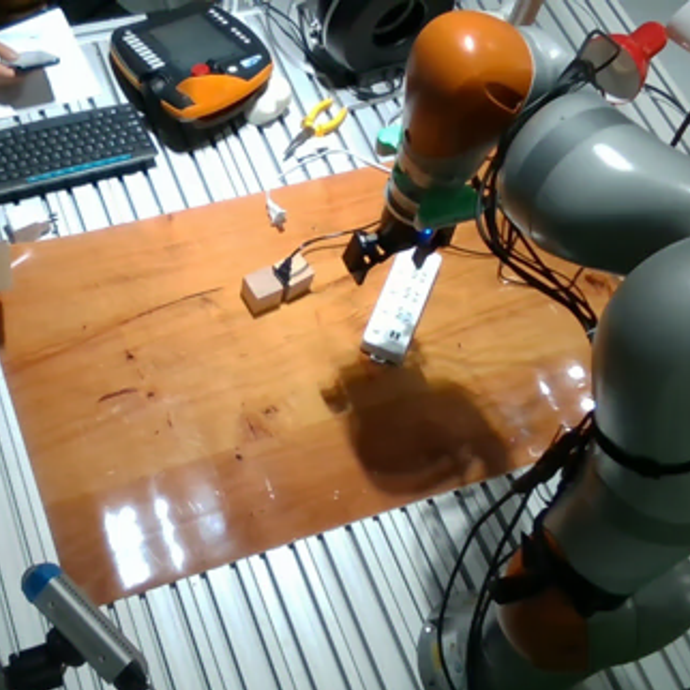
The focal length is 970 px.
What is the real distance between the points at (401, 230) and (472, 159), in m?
0.168
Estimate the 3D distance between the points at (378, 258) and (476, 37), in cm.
36.8
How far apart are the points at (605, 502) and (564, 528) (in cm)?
6.3
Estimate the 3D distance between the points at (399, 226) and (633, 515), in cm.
48.8
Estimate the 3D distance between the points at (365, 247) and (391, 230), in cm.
3.9
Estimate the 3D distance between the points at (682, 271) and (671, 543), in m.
0.269
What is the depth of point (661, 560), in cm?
87.2
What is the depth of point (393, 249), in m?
1.253
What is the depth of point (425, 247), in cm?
128.0
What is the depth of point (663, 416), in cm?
74.0
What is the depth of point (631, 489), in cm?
84.1
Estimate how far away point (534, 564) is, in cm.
95.1
